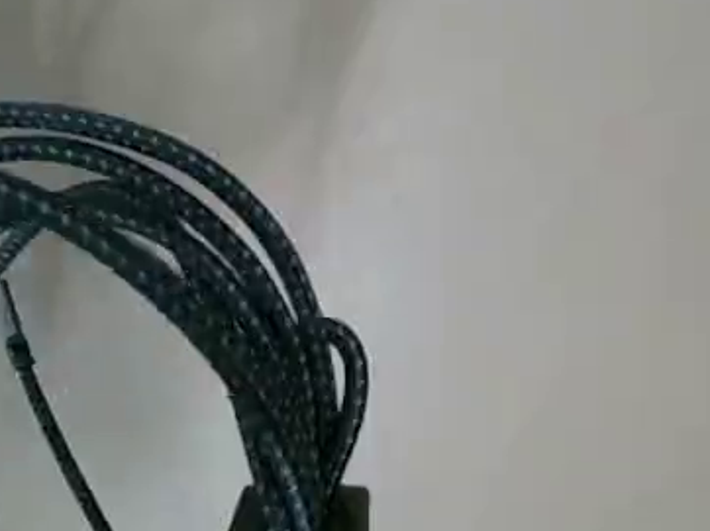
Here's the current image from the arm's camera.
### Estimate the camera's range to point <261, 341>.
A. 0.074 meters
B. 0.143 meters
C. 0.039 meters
B

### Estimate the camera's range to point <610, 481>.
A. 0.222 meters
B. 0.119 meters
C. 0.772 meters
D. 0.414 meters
D

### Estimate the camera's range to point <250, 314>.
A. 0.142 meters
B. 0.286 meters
A

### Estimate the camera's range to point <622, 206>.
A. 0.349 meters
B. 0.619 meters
A

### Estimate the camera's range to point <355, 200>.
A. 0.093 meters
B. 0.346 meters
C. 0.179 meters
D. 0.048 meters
B

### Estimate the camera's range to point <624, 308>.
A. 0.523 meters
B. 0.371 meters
B

